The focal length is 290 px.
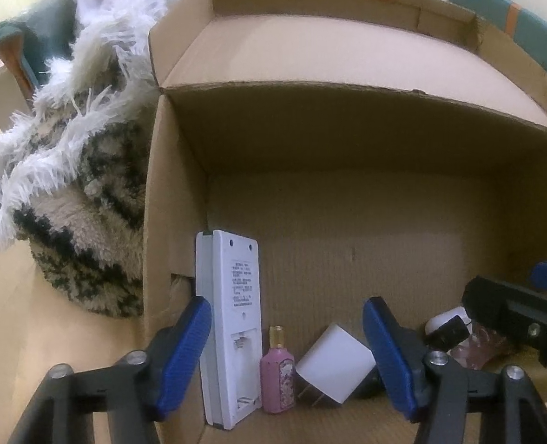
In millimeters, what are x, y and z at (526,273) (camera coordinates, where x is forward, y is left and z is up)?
(178, -225, -46)

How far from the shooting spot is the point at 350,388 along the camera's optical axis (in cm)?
16.1

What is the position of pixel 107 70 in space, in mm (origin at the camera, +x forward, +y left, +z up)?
(166, 125, 112)

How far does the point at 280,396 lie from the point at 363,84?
7.38 inches

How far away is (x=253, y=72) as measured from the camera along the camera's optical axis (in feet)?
0.397

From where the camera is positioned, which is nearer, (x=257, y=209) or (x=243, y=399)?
(x=243, y=399)

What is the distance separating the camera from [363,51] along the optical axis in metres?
0.149

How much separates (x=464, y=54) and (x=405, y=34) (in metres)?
0.065

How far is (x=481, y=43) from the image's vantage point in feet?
0.670

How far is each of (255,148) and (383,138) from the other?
3.14 inches

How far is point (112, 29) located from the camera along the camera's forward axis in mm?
141

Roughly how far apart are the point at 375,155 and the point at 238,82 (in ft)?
0.370

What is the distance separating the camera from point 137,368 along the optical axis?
0.069m

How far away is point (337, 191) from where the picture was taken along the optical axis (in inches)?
8.42

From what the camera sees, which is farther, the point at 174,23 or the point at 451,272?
the point at 451,272

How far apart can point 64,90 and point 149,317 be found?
0.237 m

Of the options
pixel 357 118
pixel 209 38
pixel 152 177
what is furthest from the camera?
pixel 209 38

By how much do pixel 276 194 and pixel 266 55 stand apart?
4.06 inches

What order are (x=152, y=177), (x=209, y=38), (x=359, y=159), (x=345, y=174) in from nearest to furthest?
(x=152, y=177) < (x=209, y=38) < (x=359, y=159) < (x=345, y=174)

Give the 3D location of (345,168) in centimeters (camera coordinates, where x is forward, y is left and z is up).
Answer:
(21.1, -5.5, 4.1)

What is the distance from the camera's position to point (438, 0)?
0.640 feet

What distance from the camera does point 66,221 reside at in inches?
6.45

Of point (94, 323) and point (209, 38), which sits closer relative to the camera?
point (209, 38)
